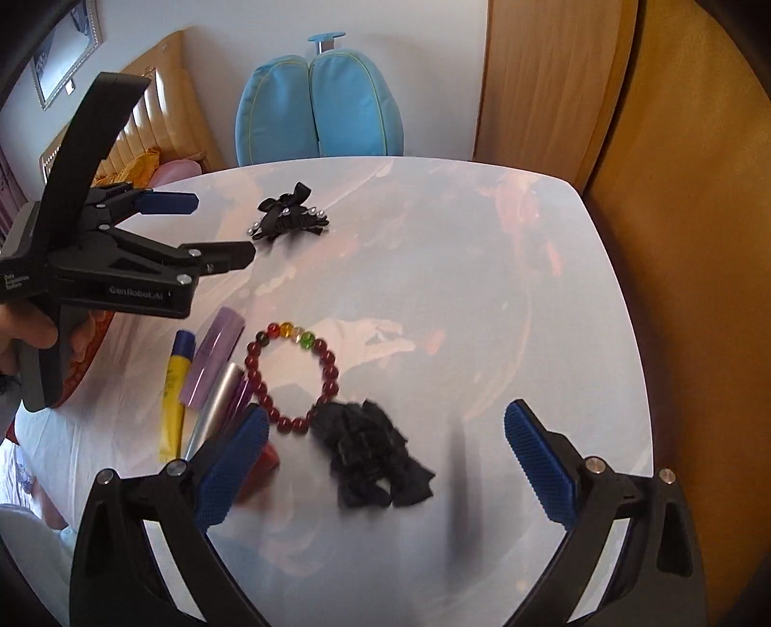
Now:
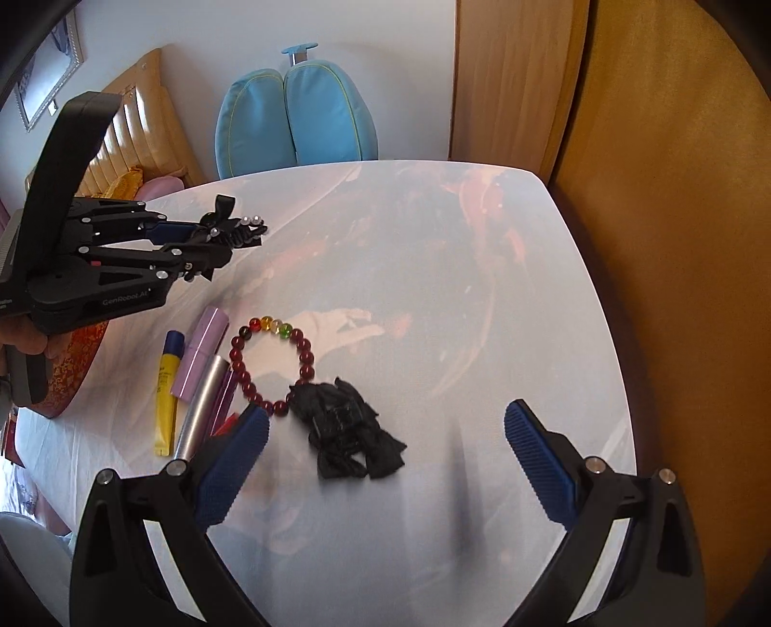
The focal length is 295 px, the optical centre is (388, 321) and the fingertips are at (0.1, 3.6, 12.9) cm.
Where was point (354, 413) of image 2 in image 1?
[382, 437]
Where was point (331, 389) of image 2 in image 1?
[358, 410]
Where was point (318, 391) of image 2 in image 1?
[344, 412]
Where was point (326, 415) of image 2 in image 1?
[352, 439]
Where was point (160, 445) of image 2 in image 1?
[166, 453]
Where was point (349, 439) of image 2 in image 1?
[374, 465]
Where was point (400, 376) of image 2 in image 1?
[431, 398]
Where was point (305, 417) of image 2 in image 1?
[328, 439]
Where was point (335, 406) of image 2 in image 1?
[362, 429]
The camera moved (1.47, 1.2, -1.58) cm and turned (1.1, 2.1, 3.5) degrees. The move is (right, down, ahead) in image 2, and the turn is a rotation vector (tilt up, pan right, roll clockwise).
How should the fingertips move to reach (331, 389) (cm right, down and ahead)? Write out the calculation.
Same point in image 1: (358, 410)
Lens distortion: small
Corrected for the turn = (358, 410) rotated by (-1.1, -2.1, -3.5) degrees = (353, 419)
Parallax in y = 419 − 389 = 30 px
Pixels from centre = 419 − 321 = 98 px
Depth = (focal length × move down − pixels from centre × move ahead) ÷ parallax = (295 × 1.2 − 98 × (-1.58)) ÷ 30 = (354 − (-154.84)) ÷ 30 = 508.84 ÷ 30 = 17.0 cm
Right of the camera ≈ -3.4 cm
Down from the camera ≈ 4.1 cm
From the fingertips = (right, down, depth) − fingertips = (-3.4, 4.1, 17.0) − (0.1, 3.6, 12.9) = (-3.5, 0.5, 4.1) cm
Between the fingers? no
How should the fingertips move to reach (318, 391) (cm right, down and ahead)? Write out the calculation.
Same point in image 1: (344, 412)
Lens distortion: small
Corrected for the turn = (344, 412) rotated by (-1.1, -2.1, -3.5) degrees = (338, 422)
Parallax in y = 422 − 391 = 31 px
Pixels from centre = 422 − 321 = 101 px
Depth = (focal length × move down − pixels from centre × move ahead) ÷ parallax = (295 × 1.2 − 101 × (-1.58)) ÷ 31 = (354 − (-159.58)) ÷ 31 = 513.58 ÷ 31 = 16.6 cm
Right of the camera ≈ -4.1 cm
Down from the camera ≈ 4.1 cm
From the fingertips = (right, down, depth) − fingertips = (-4.1, 4.1, 16.6) − (0.1, 3.6, 12.9) = (-4.2, 0.5, 3.7) cm
Between the fingers? no
